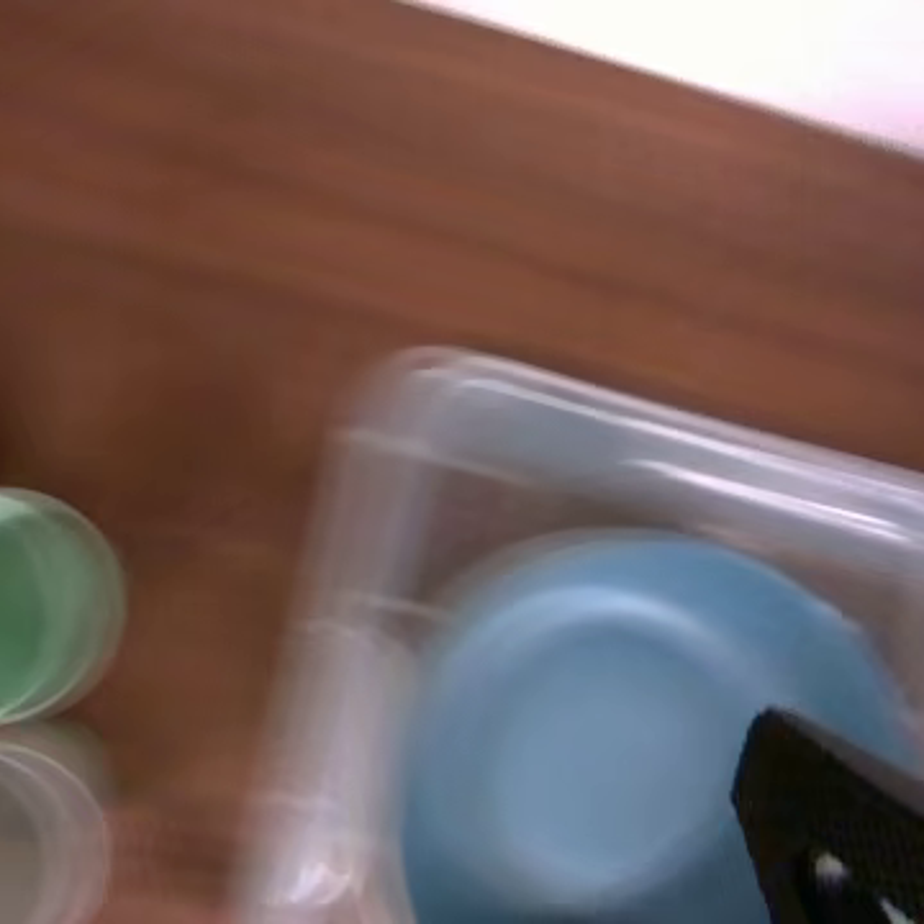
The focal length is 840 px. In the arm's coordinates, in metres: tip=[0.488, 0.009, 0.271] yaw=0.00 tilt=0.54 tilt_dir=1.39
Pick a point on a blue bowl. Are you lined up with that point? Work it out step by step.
Blue bowl: at (624, 642)
Spot straight below the gripper: (283, 588)
Gap right in the picture ≈ 0.145 m
Gap up in the picture ≈ -0.021 m
Picture right, in the arm's axes = (cos(yaw), sin(yaw)) = (cos(0.00), sin(0.00)) = (1.000, 0.000)
Picture up, in the arm's axes = (-sin(yaw), cos(yaw)) = (0.000, 1.000)
Move = gap right * picture right + gap up * picture up = 0.145 * (1.000, 0.000) + (-0.021) * (0.000, 1.000) = (0.145, -0.021) m
Target = tip + move = (0.488, 0.009) + (0.145, -0.021) = (0.633, -0.012) m
Length of the move = sqrt(0.145^2 + (-0.021)^2) = 0.147 m
Lined up (within 0.02 m)? 0.147 >= 0.02, so no
